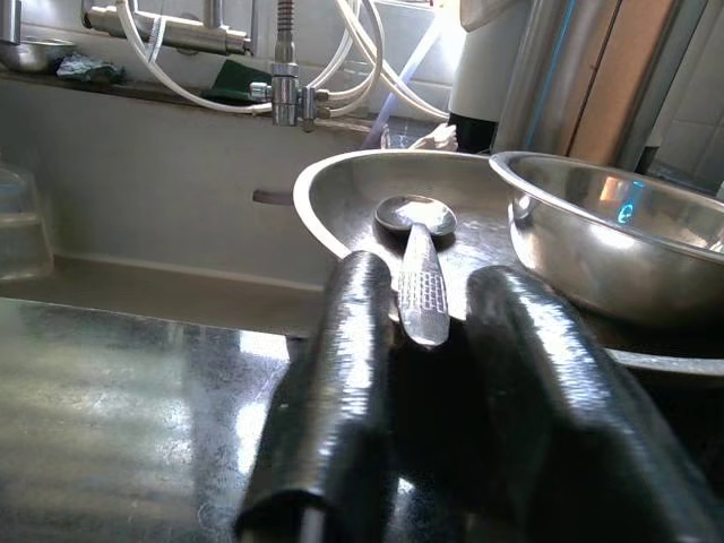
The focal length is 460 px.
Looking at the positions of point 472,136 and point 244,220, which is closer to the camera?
point 472,136

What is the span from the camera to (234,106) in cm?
50.6

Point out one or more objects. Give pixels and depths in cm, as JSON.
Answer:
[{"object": "steel spoon", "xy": [415, 216], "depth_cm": 21.7}]

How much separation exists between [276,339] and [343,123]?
0.419 metres

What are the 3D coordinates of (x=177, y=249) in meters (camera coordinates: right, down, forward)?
(-0.245, -0.021, 0.606)

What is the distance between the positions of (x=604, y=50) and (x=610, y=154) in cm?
7.2

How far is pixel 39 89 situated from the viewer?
518 millimetres

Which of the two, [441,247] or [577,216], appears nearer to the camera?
[577,216]

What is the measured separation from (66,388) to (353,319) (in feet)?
0.293

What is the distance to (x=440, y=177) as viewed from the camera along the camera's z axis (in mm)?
258

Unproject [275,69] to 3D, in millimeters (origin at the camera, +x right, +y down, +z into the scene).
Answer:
(-74, -170, 393)

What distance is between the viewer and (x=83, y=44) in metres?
0.541

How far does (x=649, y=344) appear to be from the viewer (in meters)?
0.163

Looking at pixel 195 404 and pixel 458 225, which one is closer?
pixel 195 404

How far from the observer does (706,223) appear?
20.1 centimetres

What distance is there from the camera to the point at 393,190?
0.792ft

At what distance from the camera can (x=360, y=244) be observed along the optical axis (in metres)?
0.204

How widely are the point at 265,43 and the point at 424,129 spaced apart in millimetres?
214
